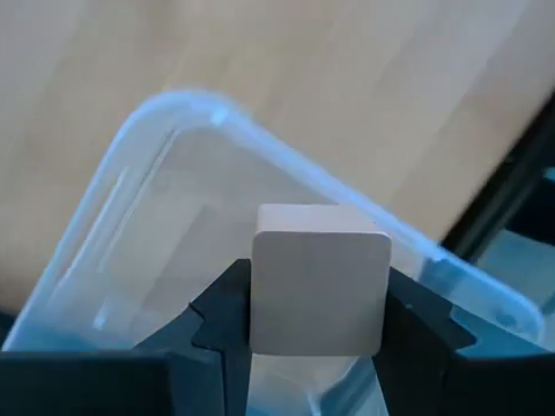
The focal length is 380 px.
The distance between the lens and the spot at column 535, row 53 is 22.8 cm.
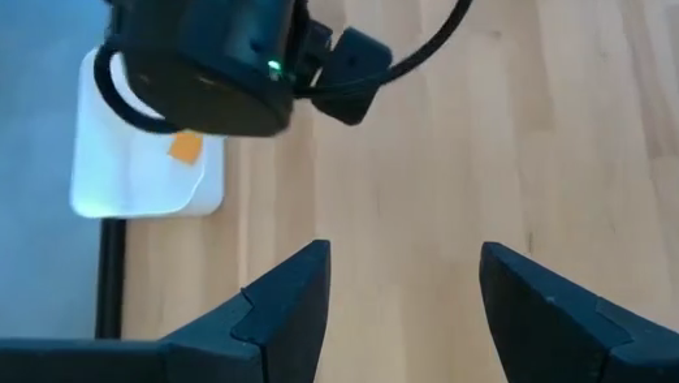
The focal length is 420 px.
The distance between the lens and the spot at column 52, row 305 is 149.9 cm.
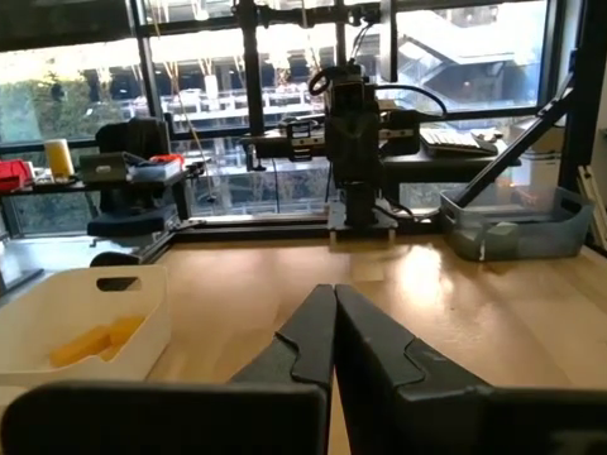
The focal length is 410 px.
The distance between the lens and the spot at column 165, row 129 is 277.7 cm.
